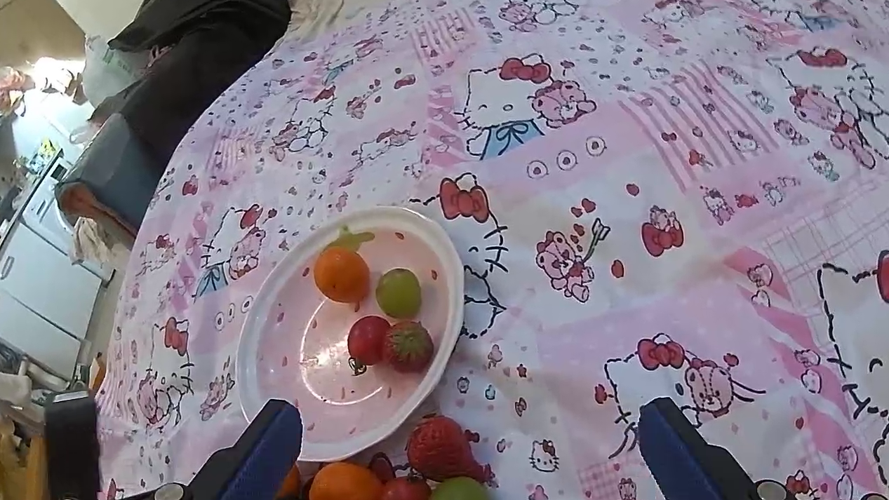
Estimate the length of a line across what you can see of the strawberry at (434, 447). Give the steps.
Actual span ≈ 3.4 cm
Edges: (406, 447), (471, 449)
Span in pixels = sqrt((471 - 406)^2 + (449 - 447)^2) = 65 px
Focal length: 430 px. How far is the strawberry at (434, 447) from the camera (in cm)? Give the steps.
Depth = focal length * actual span / span in pixels = 430 * 3.4 / 65 = 22.5 cm
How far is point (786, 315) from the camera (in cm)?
17.6
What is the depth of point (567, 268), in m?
0.259
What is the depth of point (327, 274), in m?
0.303
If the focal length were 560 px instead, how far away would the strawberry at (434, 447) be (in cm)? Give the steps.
Depth = focal length * actual span / span in pixels = 560 * 3.4 / 65 = 29.3 cm
